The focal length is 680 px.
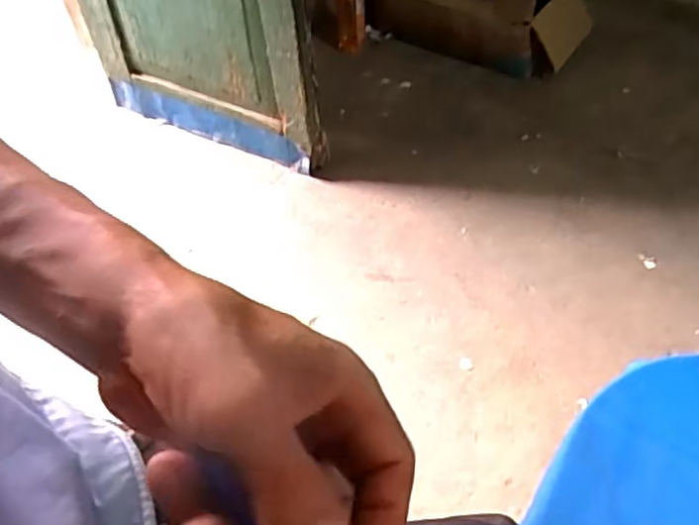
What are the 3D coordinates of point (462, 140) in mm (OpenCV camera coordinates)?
(260, -281, 1533)

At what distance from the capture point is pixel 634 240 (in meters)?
1.274

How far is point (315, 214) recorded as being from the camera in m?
1.372

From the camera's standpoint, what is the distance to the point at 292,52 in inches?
49.80

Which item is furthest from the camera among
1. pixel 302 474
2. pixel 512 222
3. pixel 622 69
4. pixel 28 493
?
pixel 622 69

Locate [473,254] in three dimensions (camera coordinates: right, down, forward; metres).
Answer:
(0.240, -0.017, 1.298)

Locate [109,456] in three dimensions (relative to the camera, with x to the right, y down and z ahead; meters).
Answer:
(-0.137, 0.111, 0.437)

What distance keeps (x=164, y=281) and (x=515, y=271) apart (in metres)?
1.061

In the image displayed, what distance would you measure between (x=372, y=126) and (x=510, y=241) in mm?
443

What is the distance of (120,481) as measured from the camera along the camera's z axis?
0.430 meters

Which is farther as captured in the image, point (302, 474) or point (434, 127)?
point (434, 127)

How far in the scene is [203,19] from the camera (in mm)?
1300

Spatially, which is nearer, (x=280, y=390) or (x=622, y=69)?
(x=280, y=390)

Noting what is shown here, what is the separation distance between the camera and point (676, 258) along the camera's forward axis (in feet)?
4.074

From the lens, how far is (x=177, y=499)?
0.862 ft

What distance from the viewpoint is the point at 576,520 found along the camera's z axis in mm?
324

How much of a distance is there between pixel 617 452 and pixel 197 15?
118.1 cm

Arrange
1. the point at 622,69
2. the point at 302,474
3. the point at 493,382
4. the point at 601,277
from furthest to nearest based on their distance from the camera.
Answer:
the point at 622,69, the point at 601,277, the point at 493,382, the point at 302,474

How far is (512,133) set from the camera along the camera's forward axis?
155.4 centimetres

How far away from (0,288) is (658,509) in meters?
0.311

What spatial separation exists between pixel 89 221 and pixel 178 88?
124.7cm

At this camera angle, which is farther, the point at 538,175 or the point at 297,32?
the point at 538,175

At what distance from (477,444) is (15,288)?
2.761 feet
